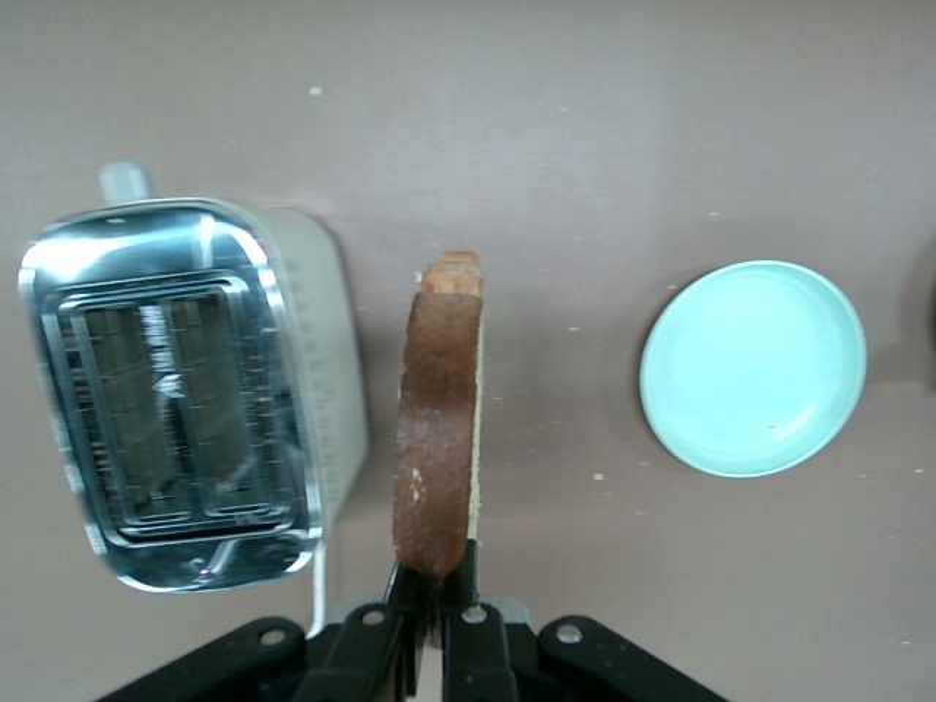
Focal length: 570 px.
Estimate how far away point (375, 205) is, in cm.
49.3
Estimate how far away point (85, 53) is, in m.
0.465
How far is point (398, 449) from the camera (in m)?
0.141
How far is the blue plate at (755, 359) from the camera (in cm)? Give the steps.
Real size ≈ 19.9 cm
Edges: (641, 368), (865, 368)
Size in the image = 865 - 641 = 224 px
Distance from the camera = focal length × real size / size in the image = 570 × 19.9 / 224 = 50.6 cm
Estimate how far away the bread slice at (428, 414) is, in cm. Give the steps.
Real size ≈ 2.1 cm
Edges: (398, 414), (479, 416)
Size in the image = √((479 - 398)² + (416 - 414)²) = 81 px
Distance from the camera = focal length × real size / size in the image = 570 × 2.1 / 81 = 14.8 cm
